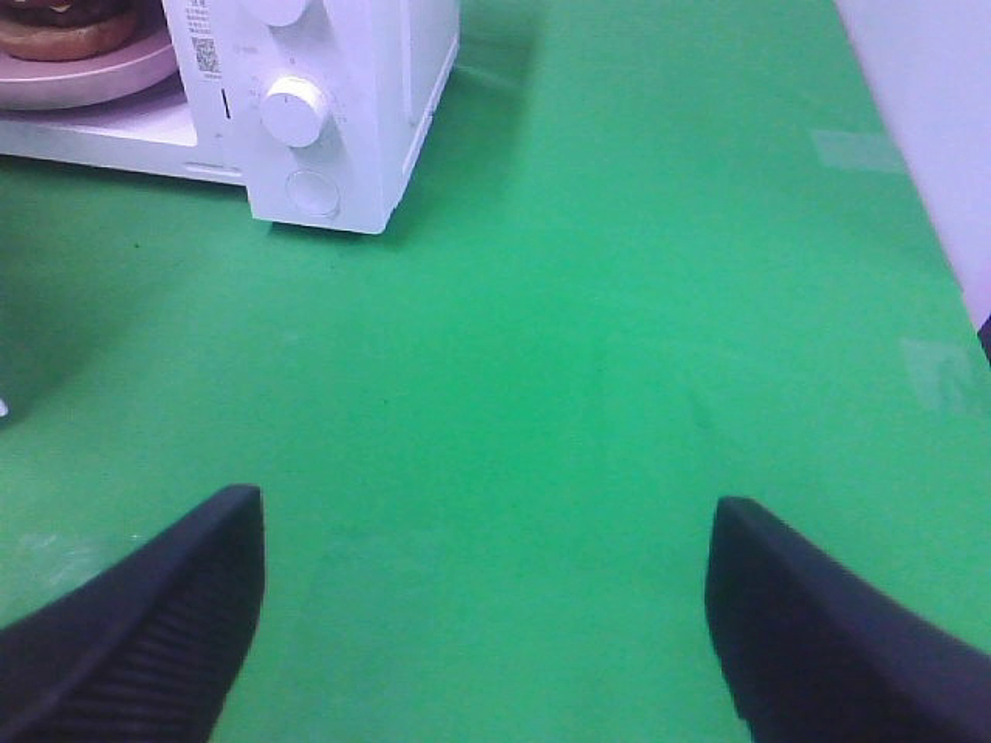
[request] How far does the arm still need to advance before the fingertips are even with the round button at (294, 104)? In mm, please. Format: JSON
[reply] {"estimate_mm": 361}
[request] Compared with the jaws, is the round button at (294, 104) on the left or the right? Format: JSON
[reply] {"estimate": "left"}
